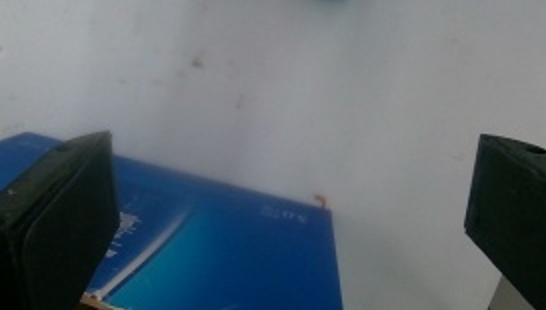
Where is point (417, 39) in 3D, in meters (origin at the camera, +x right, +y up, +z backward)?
(0.097, 0.079, -0.294)

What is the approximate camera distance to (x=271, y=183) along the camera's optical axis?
1.081 ft

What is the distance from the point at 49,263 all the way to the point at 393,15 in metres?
0.273

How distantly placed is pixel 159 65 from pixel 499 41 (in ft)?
0.767

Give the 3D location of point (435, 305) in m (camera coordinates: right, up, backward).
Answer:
(0.125, -0.116, -0.352)

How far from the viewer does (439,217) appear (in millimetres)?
330

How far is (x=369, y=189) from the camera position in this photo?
0.327 meters

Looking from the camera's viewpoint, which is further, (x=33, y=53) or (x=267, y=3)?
(x=33, y=53)

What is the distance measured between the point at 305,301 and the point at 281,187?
12.2 cm

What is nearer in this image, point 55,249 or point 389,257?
point 55,249

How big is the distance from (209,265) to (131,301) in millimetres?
49

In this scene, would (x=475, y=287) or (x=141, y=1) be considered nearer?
(x=141, y=1)

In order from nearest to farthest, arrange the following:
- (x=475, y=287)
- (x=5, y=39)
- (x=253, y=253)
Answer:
(x=253, y=253) < (x=5, y=39) < (x=475, y=287)

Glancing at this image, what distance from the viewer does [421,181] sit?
1.059ft

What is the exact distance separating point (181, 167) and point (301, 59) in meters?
0.121

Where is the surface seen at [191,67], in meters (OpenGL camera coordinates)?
(-0.059, 0.064, -0.308)

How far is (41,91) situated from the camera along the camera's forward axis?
32.0 cm

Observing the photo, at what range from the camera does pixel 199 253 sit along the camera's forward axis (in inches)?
9.15

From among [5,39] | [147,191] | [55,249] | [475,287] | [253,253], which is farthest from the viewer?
[475,287]

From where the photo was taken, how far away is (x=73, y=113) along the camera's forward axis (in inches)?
12.73

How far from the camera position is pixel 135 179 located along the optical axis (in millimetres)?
297

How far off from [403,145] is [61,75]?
0.846 feet

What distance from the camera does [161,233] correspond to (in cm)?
24.0
